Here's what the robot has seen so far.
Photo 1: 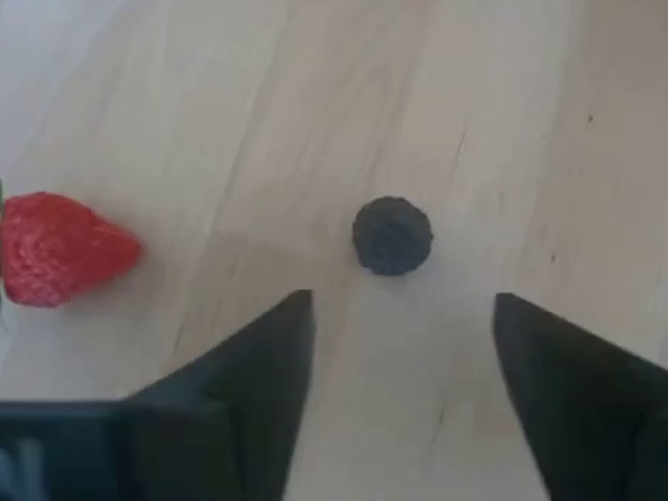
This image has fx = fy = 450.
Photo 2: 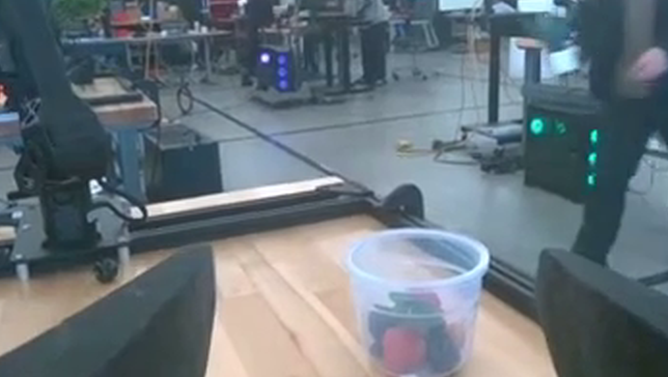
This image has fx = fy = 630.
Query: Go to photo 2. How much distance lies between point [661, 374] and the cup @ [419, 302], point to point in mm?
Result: 350
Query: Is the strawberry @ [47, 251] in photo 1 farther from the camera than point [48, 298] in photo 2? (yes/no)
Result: No.
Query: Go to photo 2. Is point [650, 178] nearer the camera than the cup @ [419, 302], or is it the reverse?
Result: cup @ [419, 302]
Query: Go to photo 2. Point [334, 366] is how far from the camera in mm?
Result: 474
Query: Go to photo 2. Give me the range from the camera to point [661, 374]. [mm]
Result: 76
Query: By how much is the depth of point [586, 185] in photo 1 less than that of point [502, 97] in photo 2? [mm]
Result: 4029
